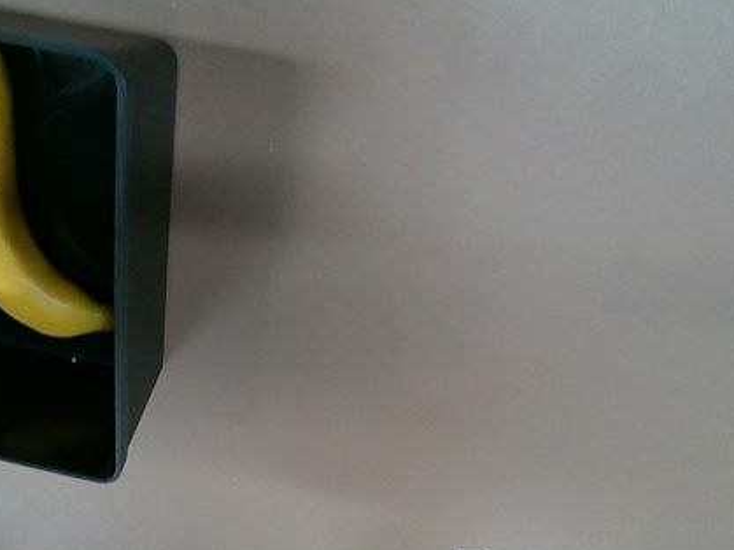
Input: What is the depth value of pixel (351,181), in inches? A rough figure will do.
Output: 15 inches
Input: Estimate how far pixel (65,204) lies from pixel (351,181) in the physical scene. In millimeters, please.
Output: 180 millimeters
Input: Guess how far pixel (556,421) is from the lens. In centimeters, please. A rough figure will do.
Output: 45 centimeters
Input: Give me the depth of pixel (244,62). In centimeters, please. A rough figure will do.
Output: 37 centimeters
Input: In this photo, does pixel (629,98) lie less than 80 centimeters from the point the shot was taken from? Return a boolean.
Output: true
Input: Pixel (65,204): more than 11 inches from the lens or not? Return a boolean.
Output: true
